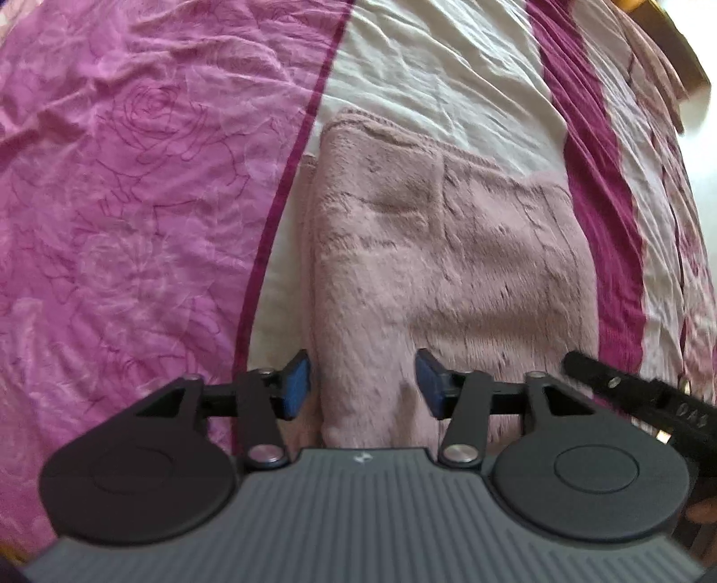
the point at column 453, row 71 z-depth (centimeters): 30.3
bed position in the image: column 135, row 180
